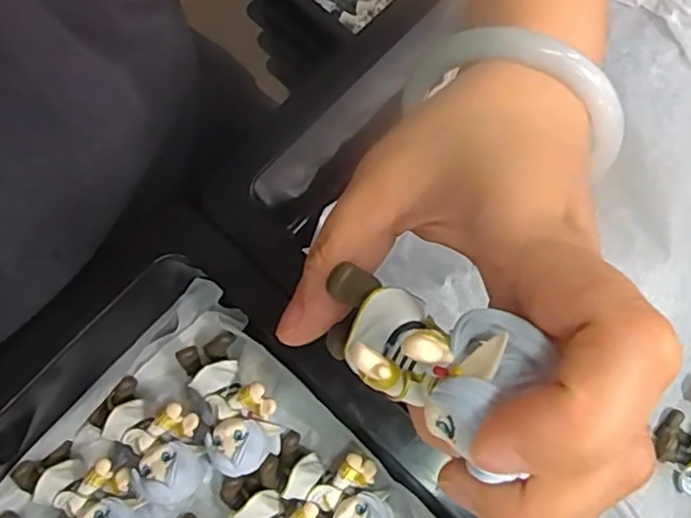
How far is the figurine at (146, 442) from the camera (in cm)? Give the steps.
Opposite edges: (123, 377), (123, 501)
True size: about 5.6 cm
Size in the image = 501 - 377 = 124 px
Focal length: about 610 px
Distance = focal length * true size / size in the image = 610 * 5.6 / 124 = 27.5 cm
